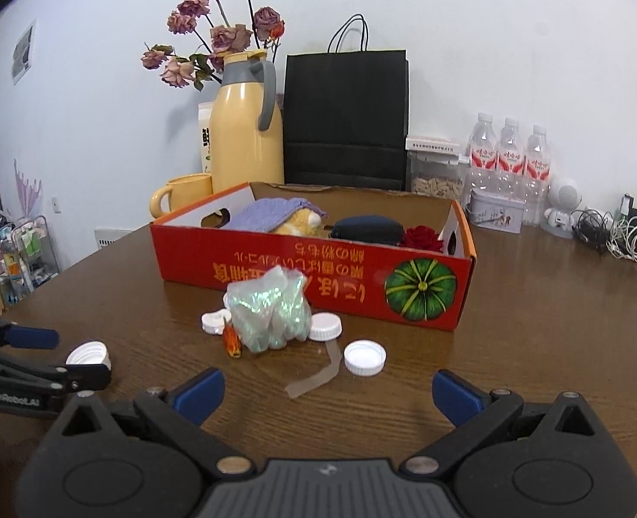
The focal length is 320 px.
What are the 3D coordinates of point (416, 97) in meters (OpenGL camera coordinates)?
(0.208, 0.361, -0.618)

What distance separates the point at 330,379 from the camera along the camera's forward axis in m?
0.21

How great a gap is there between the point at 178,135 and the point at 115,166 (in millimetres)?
345

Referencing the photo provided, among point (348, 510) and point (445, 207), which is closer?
point (348, 510)

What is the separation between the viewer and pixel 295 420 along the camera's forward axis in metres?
0.18

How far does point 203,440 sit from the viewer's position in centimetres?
6.1

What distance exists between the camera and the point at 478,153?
0.57 meters

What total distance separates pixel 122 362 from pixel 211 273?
0.13 metres

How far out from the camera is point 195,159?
0.86 meters

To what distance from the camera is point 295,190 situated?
0.49m

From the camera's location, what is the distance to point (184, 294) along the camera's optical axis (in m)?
0.32

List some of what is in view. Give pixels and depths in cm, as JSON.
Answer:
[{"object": "dark case", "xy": [368, 230], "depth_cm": 29.4}, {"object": "red cardboard box", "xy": [349, 270], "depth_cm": 26.1}, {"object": "yellow jug", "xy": [247, 135], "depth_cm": 51.4}, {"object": "black paper bag", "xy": [346, 118], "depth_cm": 58.6}, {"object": "red rose", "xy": [424, 239], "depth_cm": 37.5}, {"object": "purple cloth", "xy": [266, 213], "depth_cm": 36.0}]

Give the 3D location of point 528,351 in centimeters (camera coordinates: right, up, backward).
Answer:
(18.1, -7.5, -22.5)

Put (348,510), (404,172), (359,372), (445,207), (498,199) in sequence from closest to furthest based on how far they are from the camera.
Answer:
(348,510)
(359,372)
(445,207)
(498,199)
(404,172)

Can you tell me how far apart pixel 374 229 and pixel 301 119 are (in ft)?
1.40

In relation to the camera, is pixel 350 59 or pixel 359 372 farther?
pixel 350 59

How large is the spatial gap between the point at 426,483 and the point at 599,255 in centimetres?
68.5

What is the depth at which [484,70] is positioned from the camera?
0.54m
